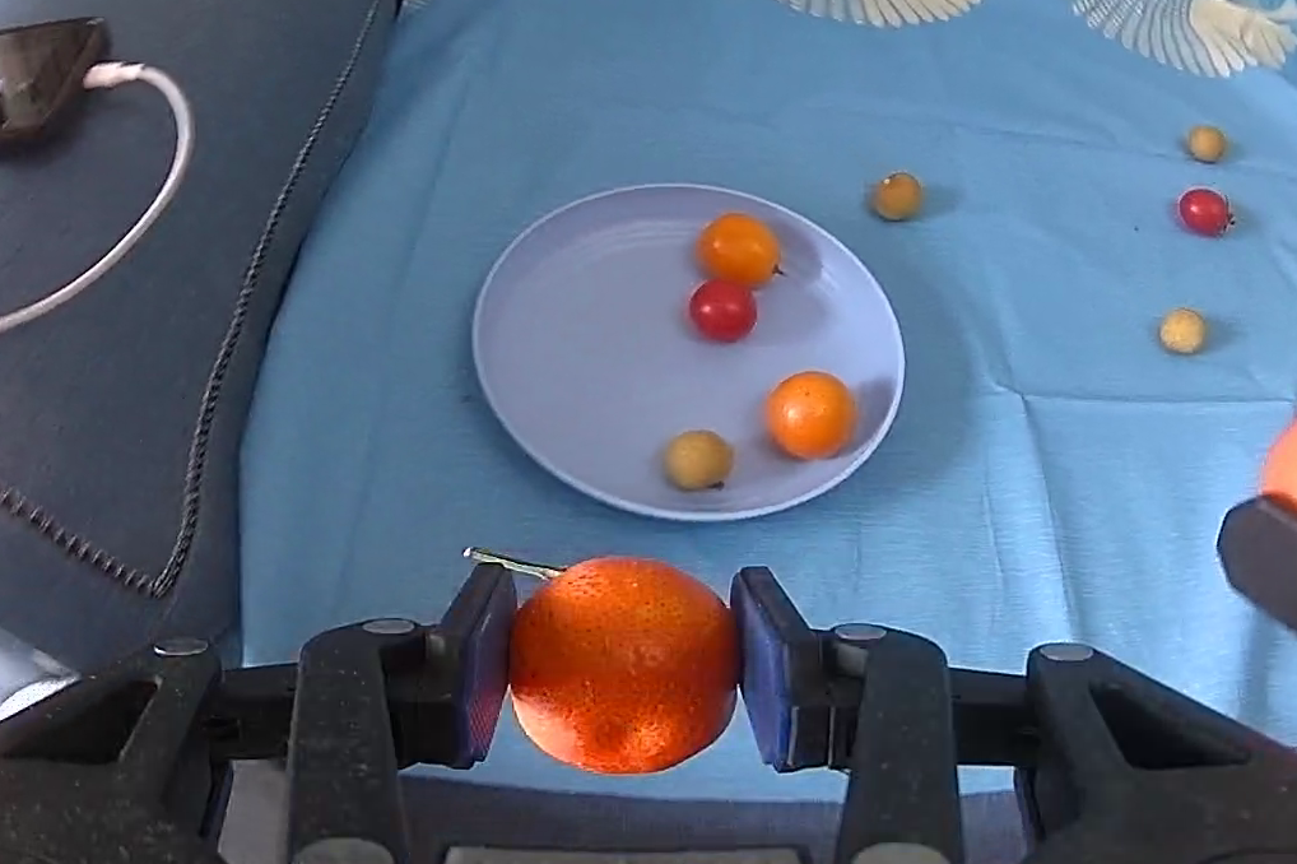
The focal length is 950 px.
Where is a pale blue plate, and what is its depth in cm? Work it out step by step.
Position in the image: (594, 366)
Edges: (473, 352), (903, 352)
Size in pixels = 903 - 473 = 430 px
Real size ≈ 19.3 cm
Distance = focal length * real size / size in pixels = 950 * 19.3 / 430 = 42.6 cm
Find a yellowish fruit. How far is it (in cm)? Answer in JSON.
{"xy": [701, 459], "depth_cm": 38.3}
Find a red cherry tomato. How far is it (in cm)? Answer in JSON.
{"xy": [721, 309], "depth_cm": 43.0}
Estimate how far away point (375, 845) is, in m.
0.062
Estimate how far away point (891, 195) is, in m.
0.503
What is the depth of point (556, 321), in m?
0.438
